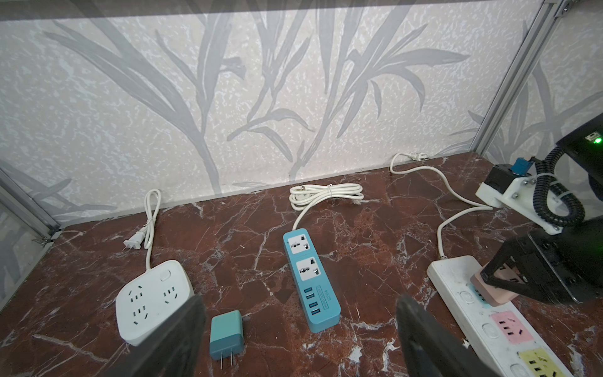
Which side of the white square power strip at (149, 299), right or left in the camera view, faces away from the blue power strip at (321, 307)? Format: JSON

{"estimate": "left"}

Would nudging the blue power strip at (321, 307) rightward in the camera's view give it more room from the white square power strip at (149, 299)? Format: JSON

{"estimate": "yes"}

